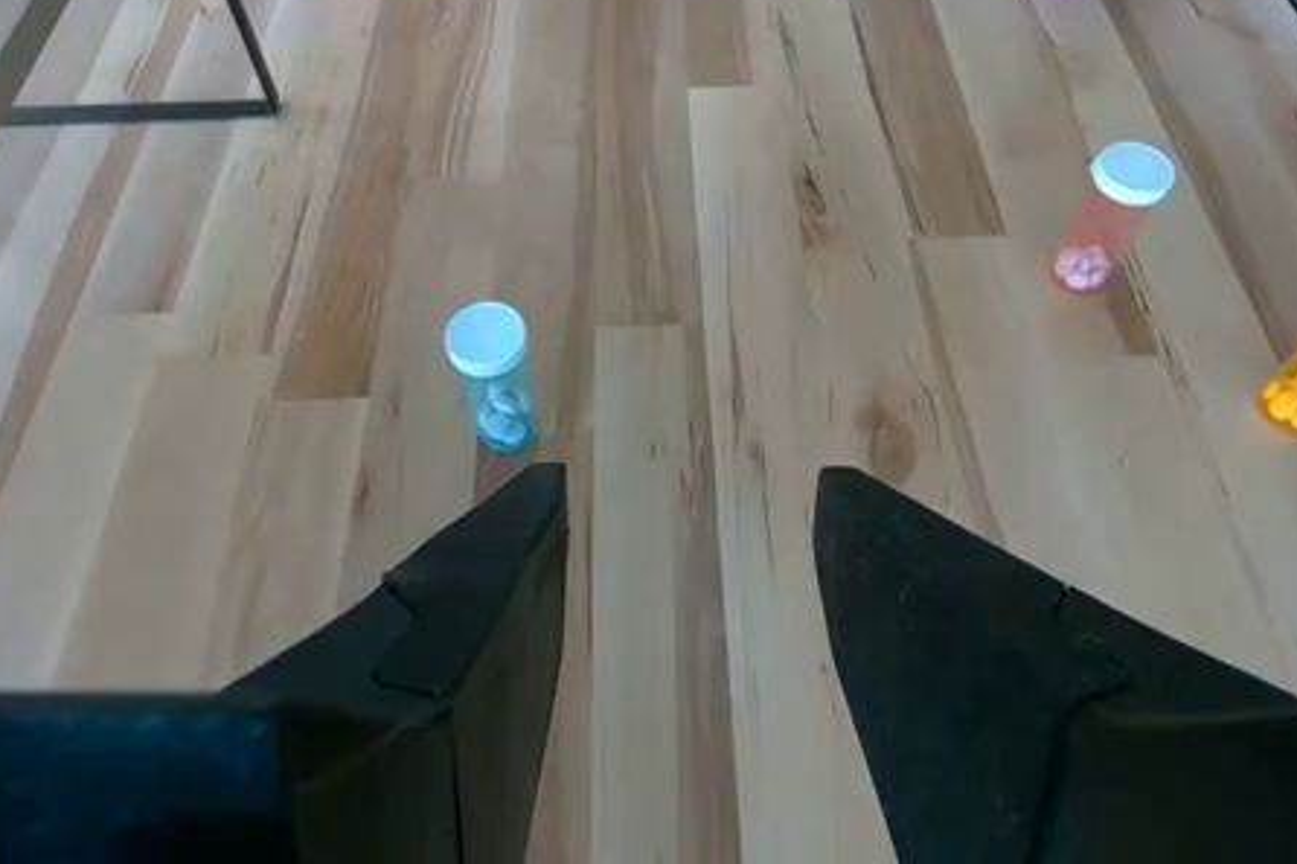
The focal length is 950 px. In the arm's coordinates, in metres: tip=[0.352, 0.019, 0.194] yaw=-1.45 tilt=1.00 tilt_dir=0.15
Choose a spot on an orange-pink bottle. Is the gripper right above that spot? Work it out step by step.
Orange-pink bottle: at (1129, 170)
Where the gripper would land: (695, 840)
Gap right in the picture ≈ 0.166 m
Gap up in the picture ≈ 0.206 m
Picture right, in the arm's axes = (cos(yaw), sin(yaw)) = (cos(-1.45), sin(-1.45)) = (0.121, -0.993)
Picture up, in the arm's axes = (-sin(yaw), cos(yaw)) = (0.993, 0.121)
Move = gap right · picture right + gap up · picture up = 0.166 · (0.121, -0.993) + 0.206 · (0.993, 0.121) = (0.225, -0.140) m
Target = tip + move = (0.352, 0.019) + (0.225, -0.140) = (0.577, -0.121) m
Length of the move = √(0.225² + (-0.140)²) = 0.265 m
Lined up (within 0.02 m)? 0.265 ≥ 0.02, so no
